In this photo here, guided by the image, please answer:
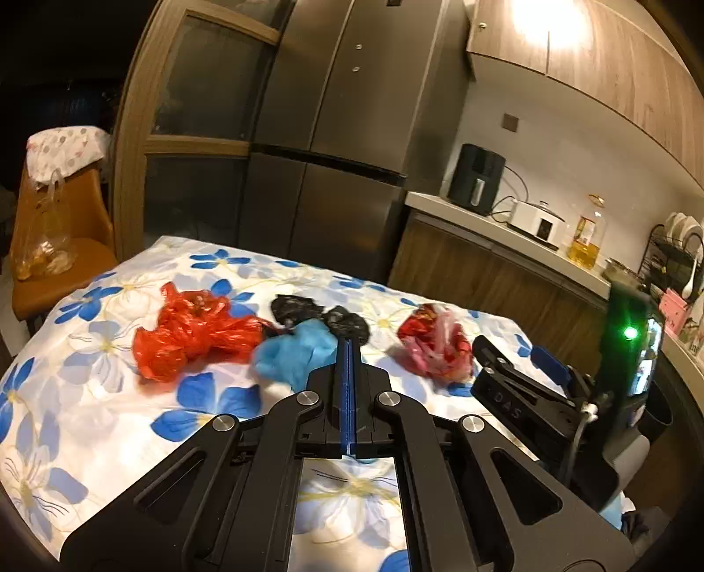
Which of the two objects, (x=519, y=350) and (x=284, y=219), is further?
(x=284, y=219)

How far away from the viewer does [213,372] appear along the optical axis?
20.8 centimetres

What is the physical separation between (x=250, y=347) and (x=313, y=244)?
0.802 metres

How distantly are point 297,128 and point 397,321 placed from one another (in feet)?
2.849

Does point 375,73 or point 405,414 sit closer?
point 405,414

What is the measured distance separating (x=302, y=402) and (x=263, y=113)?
4.024 feet

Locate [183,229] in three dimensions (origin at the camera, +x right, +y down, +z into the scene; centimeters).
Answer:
(-74.3, -22.5, 101.9)

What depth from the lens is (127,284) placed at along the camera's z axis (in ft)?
0.868

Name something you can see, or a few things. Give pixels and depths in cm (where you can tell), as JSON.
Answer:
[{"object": "orange chair", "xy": [89, 255]}, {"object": "blue-flowered cloth", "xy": [88, 396]}, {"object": "light blue plastic bag", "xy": [299, 356], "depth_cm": 15.3}, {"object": "orange-red bag", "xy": [189, 339], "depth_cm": 18.2}, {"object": "black bag", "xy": [307, 312]}, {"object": "grey fridge", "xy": [343, 131], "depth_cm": 81.6}]

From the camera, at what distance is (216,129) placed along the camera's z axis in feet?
3.106

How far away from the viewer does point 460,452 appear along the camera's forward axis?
0.203ft

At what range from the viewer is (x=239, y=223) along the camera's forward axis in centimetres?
119.2

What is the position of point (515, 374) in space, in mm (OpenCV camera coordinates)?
(106, 60, 139)

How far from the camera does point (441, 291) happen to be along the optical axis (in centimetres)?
94.2

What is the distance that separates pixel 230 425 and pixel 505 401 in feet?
0.462

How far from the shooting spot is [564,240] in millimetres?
1058

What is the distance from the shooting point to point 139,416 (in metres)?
0.135

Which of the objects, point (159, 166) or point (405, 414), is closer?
point (405, 414)
